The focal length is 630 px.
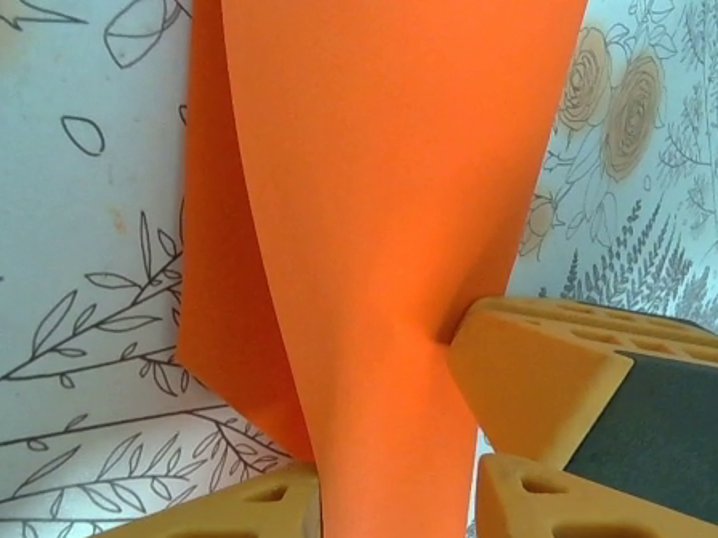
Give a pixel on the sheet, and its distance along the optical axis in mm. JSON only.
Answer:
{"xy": [398, 109], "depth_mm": 113}

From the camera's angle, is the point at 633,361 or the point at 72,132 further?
the point at 633,361

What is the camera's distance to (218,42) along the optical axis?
8.6cm

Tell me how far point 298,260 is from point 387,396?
0.148 ft

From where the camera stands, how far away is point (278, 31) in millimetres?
90

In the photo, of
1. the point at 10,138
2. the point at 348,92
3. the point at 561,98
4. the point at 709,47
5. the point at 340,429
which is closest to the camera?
the point at 10,138

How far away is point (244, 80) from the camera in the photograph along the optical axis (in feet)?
0.293

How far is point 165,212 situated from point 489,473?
57 millimetres

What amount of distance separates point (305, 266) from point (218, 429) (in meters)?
0.032

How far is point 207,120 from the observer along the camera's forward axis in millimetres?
88

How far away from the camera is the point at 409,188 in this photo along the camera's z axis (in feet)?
0.399

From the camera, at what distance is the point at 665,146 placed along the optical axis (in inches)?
8.65

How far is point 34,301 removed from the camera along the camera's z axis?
80 mm

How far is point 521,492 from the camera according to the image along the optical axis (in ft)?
0.252

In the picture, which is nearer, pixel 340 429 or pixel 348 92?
pixel 348 92

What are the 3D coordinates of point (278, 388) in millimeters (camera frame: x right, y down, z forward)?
(-15, 22, 116)

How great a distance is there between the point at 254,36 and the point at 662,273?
234mm

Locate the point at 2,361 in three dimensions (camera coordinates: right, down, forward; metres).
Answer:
(-0.044, 0.011, 0.080)
